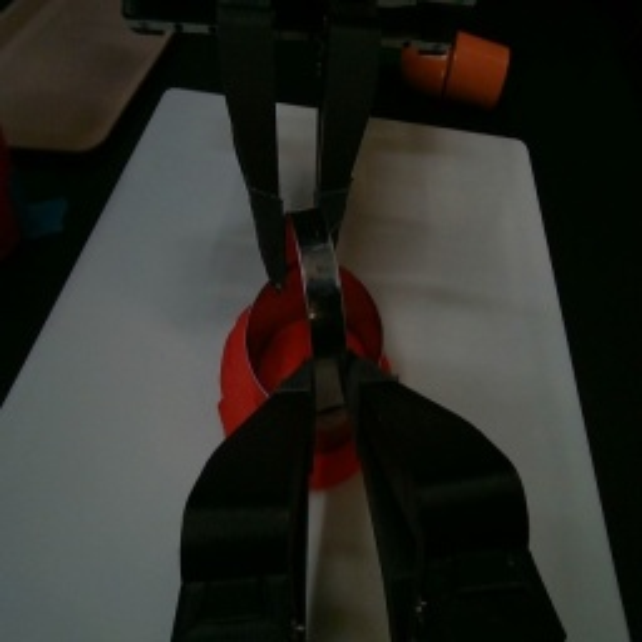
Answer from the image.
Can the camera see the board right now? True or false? true
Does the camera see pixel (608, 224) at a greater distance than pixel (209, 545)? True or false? true
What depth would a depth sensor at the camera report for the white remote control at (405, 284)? no white remote control visible
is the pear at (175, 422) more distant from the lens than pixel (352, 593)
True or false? can't see any pear
